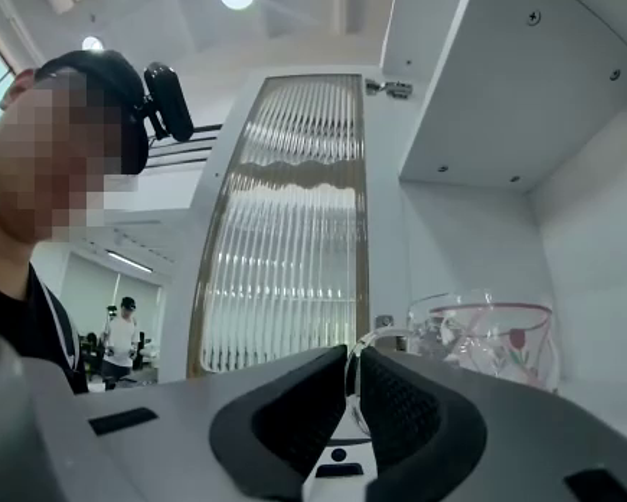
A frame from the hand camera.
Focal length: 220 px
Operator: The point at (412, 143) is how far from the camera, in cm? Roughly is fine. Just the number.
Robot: 21
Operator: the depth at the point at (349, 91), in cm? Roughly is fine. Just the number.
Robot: 36
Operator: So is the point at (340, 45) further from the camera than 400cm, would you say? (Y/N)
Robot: N.
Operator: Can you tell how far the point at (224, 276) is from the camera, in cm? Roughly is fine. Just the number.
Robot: 27
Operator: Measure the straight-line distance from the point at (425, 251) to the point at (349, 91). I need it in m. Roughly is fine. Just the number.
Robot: 0.34
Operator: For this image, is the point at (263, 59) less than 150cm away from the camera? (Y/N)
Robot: N.
